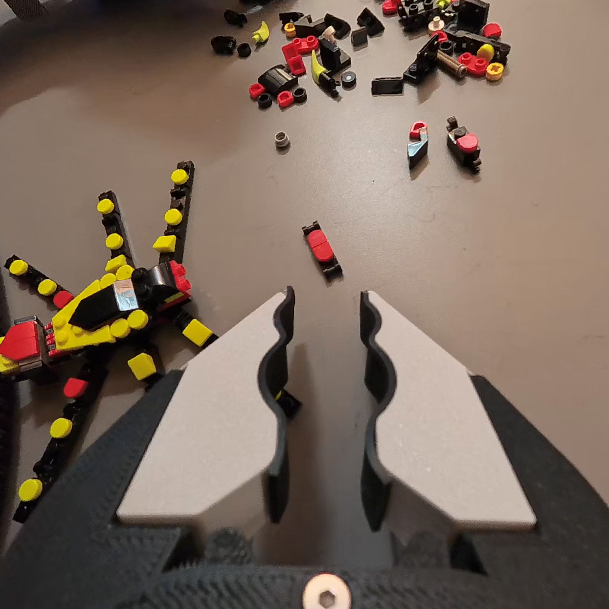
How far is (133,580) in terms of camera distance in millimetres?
54

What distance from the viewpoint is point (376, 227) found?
0.588 feet

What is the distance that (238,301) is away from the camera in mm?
181

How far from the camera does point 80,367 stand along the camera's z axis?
0.611 ft

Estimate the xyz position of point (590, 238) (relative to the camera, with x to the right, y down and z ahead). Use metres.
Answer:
(0.115, -0.026, 0.153)

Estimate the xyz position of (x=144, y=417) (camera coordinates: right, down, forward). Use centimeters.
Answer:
(-3.3, 2.4, 8.2)

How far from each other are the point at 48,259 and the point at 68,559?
19.8 centimetres

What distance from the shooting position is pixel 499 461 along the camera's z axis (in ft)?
0.23

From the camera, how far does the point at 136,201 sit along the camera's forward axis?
220 millimetres

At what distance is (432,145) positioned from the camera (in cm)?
18.9

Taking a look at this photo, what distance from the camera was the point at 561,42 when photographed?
195mm

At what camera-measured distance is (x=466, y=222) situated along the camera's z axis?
169 millimetres

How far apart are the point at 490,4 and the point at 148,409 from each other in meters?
0.26

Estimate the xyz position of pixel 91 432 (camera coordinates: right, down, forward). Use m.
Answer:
(-0.091, 0.056, 0.173)
